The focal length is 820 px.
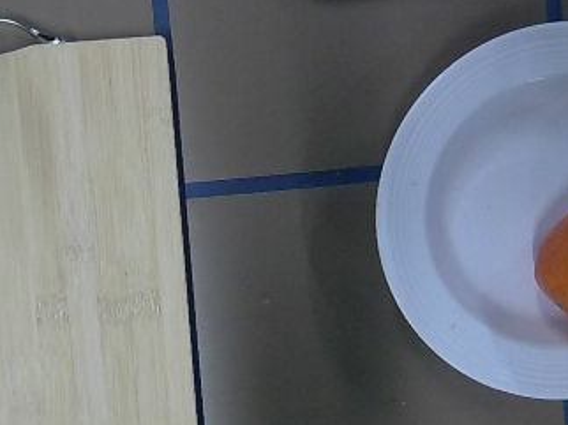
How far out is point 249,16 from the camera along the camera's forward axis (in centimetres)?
50.8

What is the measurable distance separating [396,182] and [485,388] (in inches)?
6.03

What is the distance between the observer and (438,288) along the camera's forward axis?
1.648 feet

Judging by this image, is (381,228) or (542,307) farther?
(542,307)

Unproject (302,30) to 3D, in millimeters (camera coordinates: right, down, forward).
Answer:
(11, -111, 512)

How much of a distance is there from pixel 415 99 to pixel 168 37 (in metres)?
0.158

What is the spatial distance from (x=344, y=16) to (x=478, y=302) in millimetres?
194

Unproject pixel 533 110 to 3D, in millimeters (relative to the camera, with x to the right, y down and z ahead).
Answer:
(149, -61, 514)

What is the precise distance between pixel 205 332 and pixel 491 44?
0.242 m

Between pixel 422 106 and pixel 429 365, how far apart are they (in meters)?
0.166

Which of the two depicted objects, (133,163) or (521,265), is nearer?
(133,163)

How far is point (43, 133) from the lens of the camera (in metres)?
0.489

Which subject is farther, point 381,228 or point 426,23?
point 426,23

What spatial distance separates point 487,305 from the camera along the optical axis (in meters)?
0.517

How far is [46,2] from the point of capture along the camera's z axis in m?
0.494

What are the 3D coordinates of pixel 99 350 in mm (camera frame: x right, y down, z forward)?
(-114, 86, 497)

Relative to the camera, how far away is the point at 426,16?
0.521m

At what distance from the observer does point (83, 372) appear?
497 millimetres

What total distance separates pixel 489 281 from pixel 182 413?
0.683 ft

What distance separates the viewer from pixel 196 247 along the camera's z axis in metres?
0.511

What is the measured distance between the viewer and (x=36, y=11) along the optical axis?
1.618ft
